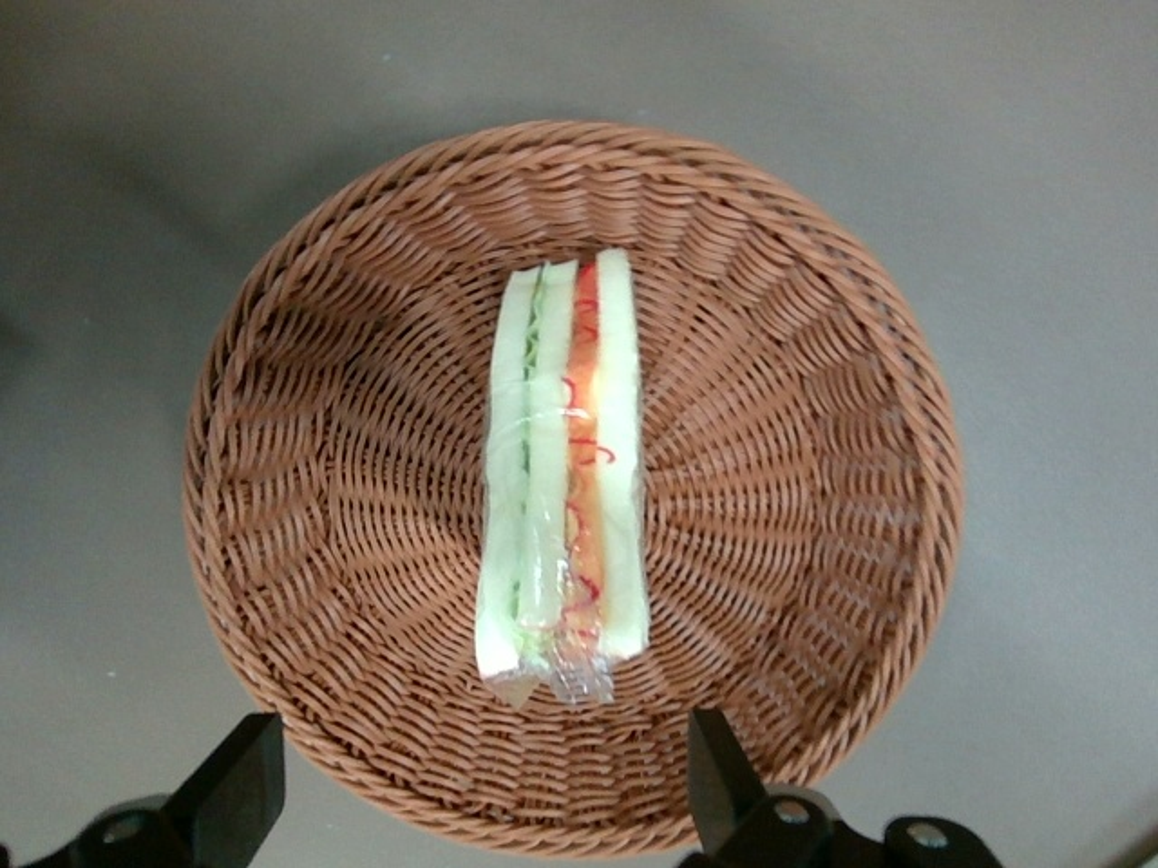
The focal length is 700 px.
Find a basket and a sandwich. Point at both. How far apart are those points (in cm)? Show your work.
Basket: pixel (326, 398), depth ≈ 29.4 cm
Sandwich: pixel (565, 472), depth ≈ 21.2 cm
Gap in the image plane ≈ 10.6 cm
Depth gap = 29.4 - 21.2 = 8.2 cm
Straight-line distance = sqrt(gap in the image plane^2 + depth gap^2) = sqrt(10.6^2 + 8.2^2) = 13.4 cm
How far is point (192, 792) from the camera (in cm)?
11.2
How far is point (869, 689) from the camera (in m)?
0.272
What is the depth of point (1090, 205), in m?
0.288
